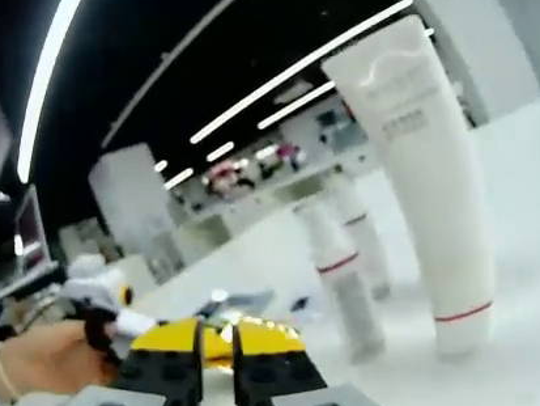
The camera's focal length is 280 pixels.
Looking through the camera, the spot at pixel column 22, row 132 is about 221 cm away.
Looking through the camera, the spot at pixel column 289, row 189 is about 292 cm away.
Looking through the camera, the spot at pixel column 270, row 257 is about 57 cm away.
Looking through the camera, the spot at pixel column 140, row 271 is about 204 cm away.
